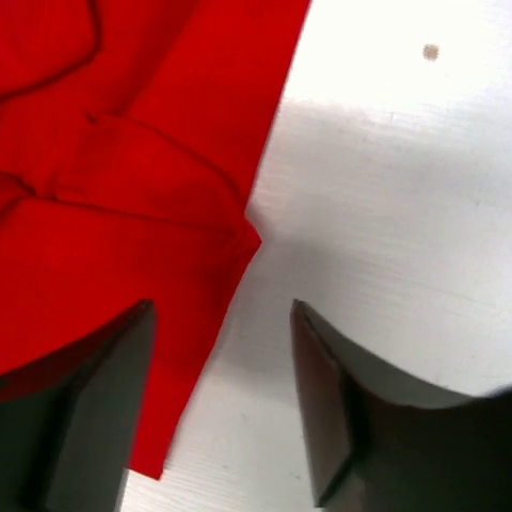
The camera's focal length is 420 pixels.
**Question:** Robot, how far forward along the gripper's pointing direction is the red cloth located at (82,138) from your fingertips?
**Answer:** 3.3 inches

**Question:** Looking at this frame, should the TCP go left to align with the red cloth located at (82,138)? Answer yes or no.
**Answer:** yes

